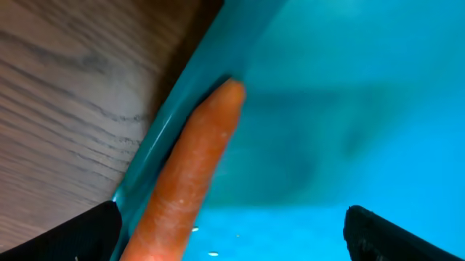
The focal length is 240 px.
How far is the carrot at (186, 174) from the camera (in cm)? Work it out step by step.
Physical span: about 1.9 cm
Endpoints: (165, 164), (208, 185)
Span in the image = sqrt((208 - 165)^2 + (185 - 164)^2) = 48 px
Distance = focal length * physical span / span in the image = 240 * 1.9 / 48 = 9.5 cm
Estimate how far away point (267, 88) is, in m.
0.092
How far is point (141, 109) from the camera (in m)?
0.100
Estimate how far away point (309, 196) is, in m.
0.127
